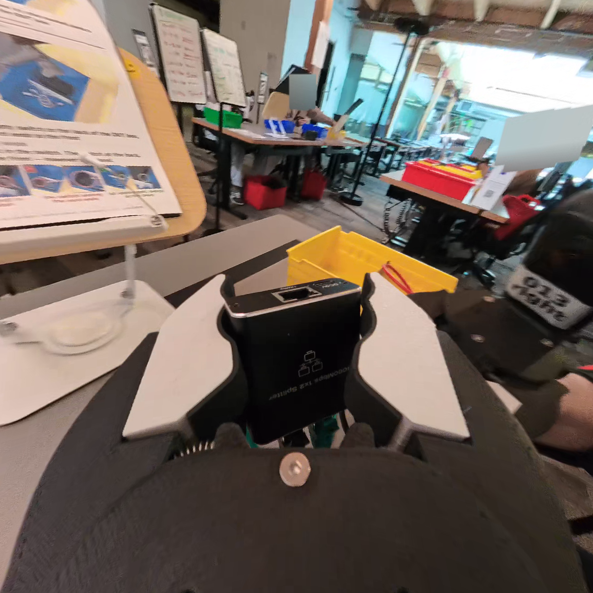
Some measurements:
<question>Seen from the camera, which is farther off, the point at column 383, row 323 or the point at column 563, row 407? Tell me briefly.</question>
<answer>It's the point at column 563, row 407.</answer>
<question>Seen from the camera, which is farther off, the point at column 173, row 48 or the point at column 238, row 143? Tell me briefly.</question>
<answer>It's the point at column 238, row 143.</answer>
<question>Seen from the camera, which is farther off, the point at column 510, row 58 or the point at column 10, row 344? Tell me briefly.</question>
<answer>It's the point at column 510, row 58.</answer>
<question>I'm checking: the point at column 582, row 298 further than 6cm from the camera?</question>
<answer>yes</answer>
<question>How far do you reckon the point at column 173, row 48 is from the point at column 563, row 407? Tell me briefly.</question>
<answer>Best guess: 173.1cm.</answer>
